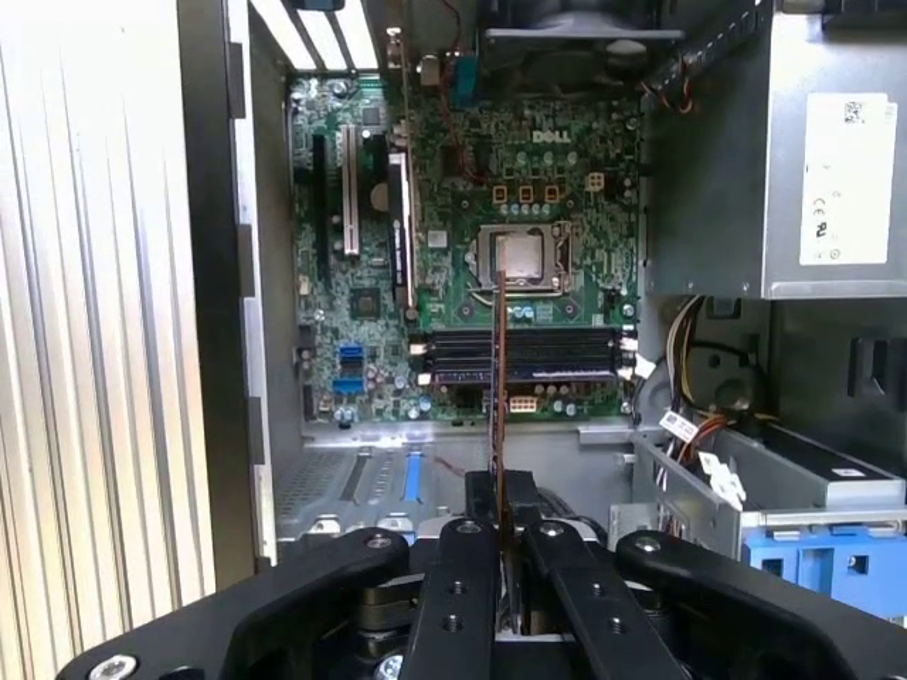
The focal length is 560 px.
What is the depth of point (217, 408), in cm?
24.9
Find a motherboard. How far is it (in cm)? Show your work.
Position in the image: (512, 211)
Endpoints: (295, 253), (636, 243)
Size in pixels = sqrt((636 - 295)^2 + (253 - 243)^2) = 341 px
Real size ≈ 24.4 cm
Distance from the camera = focal length * real size / size in pixels = 560 * 24.4 / 341 = 40.1 cm
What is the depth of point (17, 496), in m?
0.42
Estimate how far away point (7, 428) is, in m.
0.42
